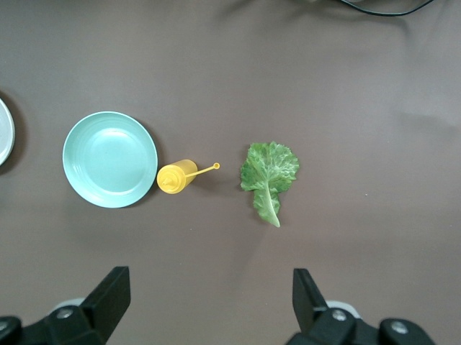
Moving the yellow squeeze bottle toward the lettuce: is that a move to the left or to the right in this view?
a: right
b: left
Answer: a: right
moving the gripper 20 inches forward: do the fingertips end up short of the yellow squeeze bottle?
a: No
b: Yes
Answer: a: No
